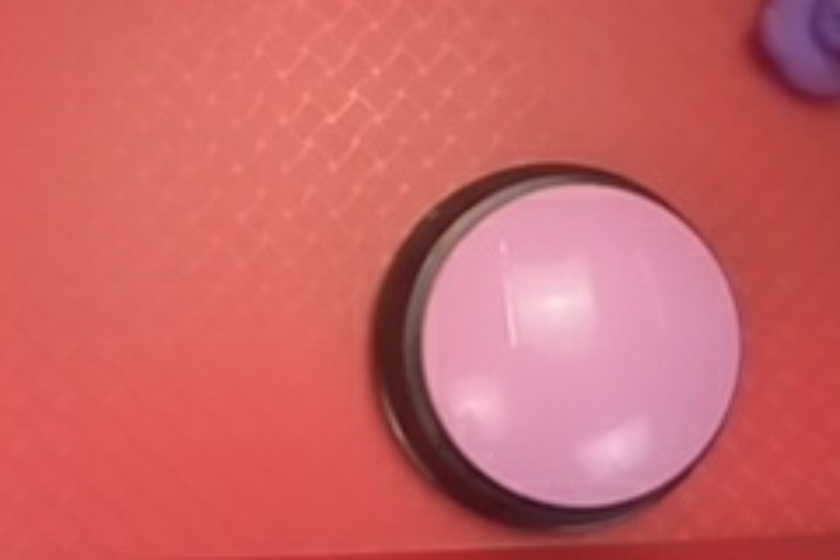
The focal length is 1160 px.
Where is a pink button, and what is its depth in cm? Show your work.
Position in the image: (572, 344)
Edges: (552, 184), (606, 505)
Span in the image = sqrt((606 - 552)^2 + (505 - 184)^2) = 326 px
True span ≈ 7.1 cm
Depth = focal length * true span / span in the image = 1160 * 7.1 / 326 = 25.3 cm
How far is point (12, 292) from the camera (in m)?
0.285
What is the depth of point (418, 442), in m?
0.272
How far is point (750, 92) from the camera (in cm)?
29.1
